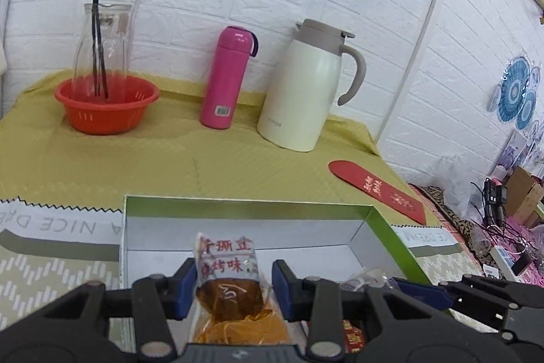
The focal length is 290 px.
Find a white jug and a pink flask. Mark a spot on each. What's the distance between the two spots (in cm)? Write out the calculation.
White jug: pixel (305, 86), depth ≈ 49.5 cm
Pink flask: pixel (229, 77), depth ≈ 49.3 cm
Difference across the image ≈ 14.0 cm
Depth difference = 49.5 - 49.3 = 0.2 cm
Straight-line distance = √(difference across the image² + depth difference²) = √(14.0² + 0.2²) = 14.0 cm
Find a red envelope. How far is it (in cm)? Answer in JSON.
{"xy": [377, 187], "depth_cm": 53.1}
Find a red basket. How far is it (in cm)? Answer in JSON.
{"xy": [106, 107], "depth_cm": 36.4}
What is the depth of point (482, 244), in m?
0.65
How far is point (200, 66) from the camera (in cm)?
53.7
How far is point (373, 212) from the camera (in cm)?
32.1
